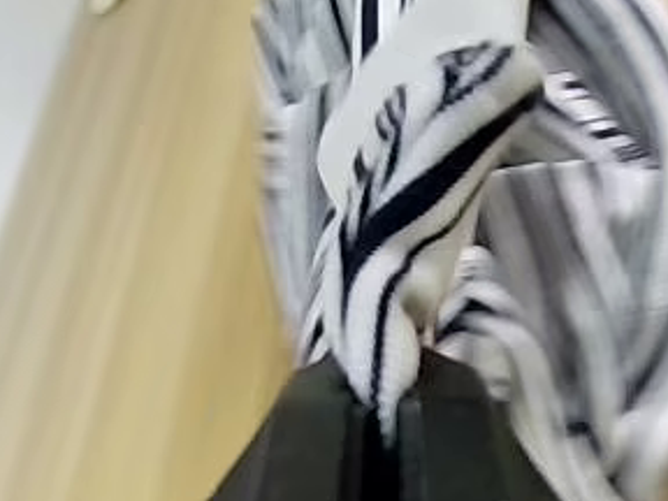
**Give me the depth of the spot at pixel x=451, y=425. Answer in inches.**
2.8 inches.

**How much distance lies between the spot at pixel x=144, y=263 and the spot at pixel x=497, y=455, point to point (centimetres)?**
37.5 centimetres.

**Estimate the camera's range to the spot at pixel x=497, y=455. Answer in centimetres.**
6.6 centimetres.

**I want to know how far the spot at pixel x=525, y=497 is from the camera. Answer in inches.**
2.5 inches.

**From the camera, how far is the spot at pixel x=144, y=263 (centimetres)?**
41.9 centimetres.

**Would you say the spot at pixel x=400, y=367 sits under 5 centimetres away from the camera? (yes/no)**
No.

